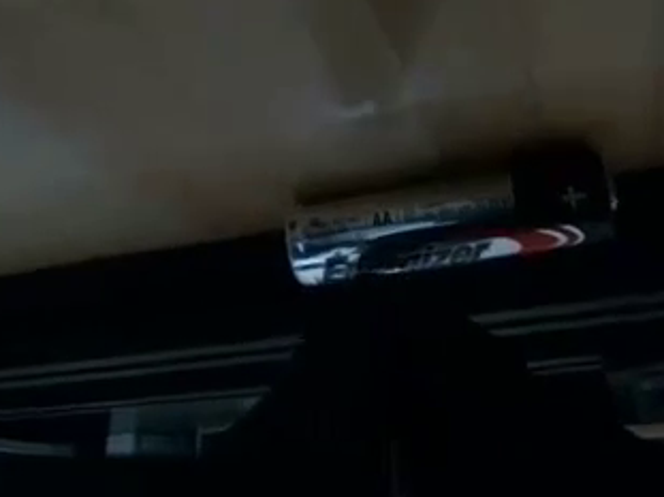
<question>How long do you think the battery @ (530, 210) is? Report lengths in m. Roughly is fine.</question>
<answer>0.05 meters</answer>
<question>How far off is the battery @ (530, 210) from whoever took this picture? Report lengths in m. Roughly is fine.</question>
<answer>0.10 meters</answer>
